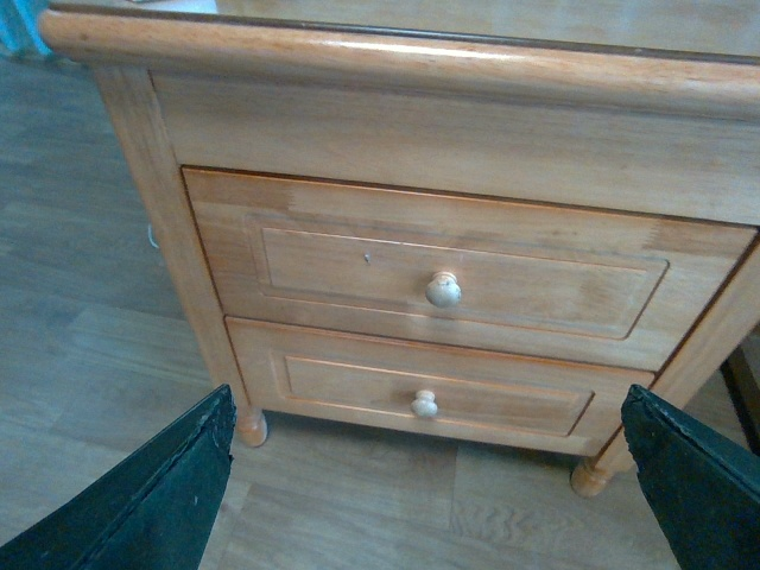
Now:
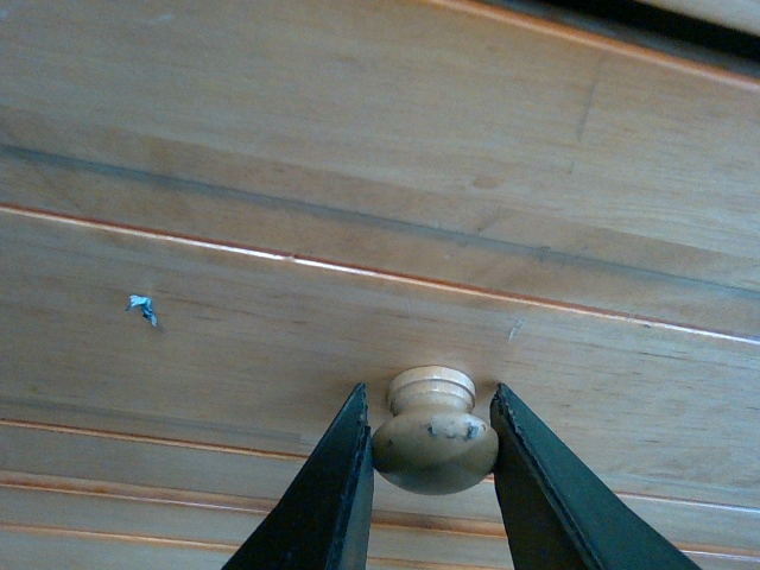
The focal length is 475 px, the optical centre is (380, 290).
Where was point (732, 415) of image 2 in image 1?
[544, 286]
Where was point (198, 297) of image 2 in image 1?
[379, 254]
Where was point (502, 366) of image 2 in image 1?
[462, 270]
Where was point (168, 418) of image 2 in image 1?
[365, 297]
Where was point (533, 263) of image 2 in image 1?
[459, 240]
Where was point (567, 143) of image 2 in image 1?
[457, 214]
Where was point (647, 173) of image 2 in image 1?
[477, 218]
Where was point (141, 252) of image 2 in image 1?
[367, 244]
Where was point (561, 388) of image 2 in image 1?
[482, 278]
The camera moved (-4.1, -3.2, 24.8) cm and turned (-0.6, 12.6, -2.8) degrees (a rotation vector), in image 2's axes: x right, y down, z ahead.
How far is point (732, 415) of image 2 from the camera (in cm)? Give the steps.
In image 1: (544, 286)
Lens distortion: small
Without the rotation = (544, 286) rotated by (0.6, -12.6, 2.8) degrees = (434, 286)
Disparity in x = 434 - 732 = -298 px
Pixels from centre = 434 - 380 = 54 px
Depth = (focal length · move right - pixels from centre · move ahead) / disparity = (475 · (-4.1) - 54 · 24.8) / (-298) = (-1947.5 - 1339.2) / (-298) = -3286.7 / (-298) = 11.0 cm
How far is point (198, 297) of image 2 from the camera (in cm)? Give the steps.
In image 1: (379, 254)
Lens distortion: small
Without the rotation = (379, 254) rotated by (0.6, -12.6, 2.8) degrees = (275, 245)
Disparity in x = 275 - 198 = 77 px
Pixels from centre = 275 - 380 = -105 px
Depth = (focal length · move right - pixels from centre · move ahead) / disparity = (475 · (-4.1) - (-105) · 24.8) / 77 = (-1947.5 - (-2604)) / 77 = 656.5 / 77 = 8.5 cm
